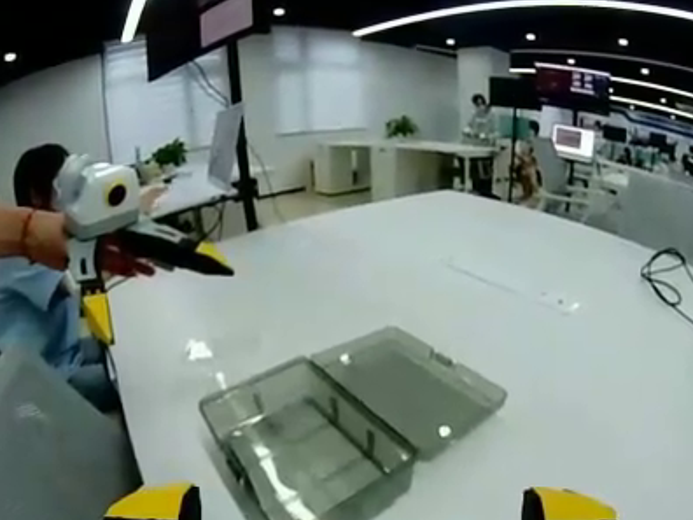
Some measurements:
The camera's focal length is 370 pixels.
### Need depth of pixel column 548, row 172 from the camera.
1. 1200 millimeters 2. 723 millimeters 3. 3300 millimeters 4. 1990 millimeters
4.

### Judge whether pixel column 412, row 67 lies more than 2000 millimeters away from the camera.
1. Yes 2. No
1.

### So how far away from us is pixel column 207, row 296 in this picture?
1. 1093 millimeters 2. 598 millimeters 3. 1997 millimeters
2.

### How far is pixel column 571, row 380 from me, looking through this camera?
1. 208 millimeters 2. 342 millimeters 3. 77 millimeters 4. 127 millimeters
2.

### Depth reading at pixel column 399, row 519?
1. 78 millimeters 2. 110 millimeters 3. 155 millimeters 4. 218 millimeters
4.

